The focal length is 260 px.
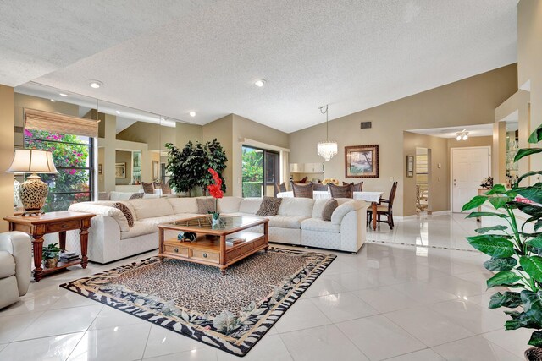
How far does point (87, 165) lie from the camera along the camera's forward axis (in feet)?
14.5

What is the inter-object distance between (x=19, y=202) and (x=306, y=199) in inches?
173

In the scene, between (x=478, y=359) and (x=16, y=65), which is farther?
(x=16, y=65)

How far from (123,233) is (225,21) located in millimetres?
3107

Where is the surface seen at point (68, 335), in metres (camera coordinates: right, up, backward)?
(-1.52, -1.16, -1.96)

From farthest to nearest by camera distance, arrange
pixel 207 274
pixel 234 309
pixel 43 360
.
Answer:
pixel 207 274 > pixel 234 309 > pixel 43 360

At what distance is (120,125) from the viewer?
4.86m

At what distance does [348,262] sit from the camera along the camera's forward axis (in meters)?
3.65

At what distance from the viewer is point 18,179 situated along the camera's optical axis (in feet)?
11.7

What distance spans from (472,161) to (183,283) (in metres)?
9.31

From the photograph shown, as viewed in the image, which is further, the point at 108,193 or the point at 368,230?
the point at 368,230

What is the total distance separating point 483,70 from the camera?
20.4ft

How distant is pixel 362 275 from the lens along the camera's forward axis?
3178 millimetres

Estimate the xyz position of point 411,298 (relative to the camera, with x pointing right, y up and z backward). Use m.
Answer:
(1.38, -1.16, -2.57)

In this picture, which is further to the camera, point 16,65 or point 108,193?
point 108,193

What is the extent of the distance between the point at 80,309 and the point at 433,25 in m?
5.58

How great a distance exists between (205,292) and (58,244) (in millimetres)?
2785

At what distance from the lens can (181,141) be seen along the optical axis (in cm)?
601

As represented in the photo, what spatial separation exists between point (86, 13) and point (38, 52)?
3.22 feet

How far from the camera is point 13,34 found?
2146 mm

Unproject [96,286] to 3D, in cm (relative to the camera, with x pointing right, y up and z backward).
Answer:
(-187, -114, -281)

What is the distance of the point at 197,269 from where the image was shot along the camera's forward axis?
336cm

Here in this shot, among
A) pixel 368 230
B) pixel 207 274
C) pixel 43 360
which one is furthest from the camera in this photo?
pixel 368 230
